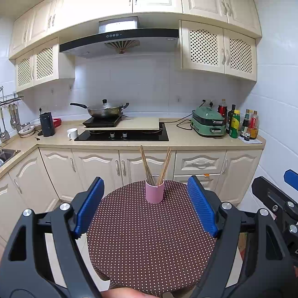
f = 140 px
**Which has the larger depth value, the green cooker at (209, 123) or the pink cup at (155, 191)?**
The green cooker.

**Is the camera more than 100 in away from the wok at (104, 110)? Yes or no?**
No.

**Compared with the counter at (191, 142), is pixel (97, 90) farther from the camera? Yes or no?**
Yes.

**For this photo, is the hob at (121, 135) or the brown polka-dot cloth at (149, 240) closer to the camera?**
The brown polka-dot cloth.

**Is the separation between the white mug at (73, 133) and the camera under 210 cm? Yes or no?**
Yes.

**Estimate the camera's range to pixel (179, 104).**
Roughly 54.8 in.

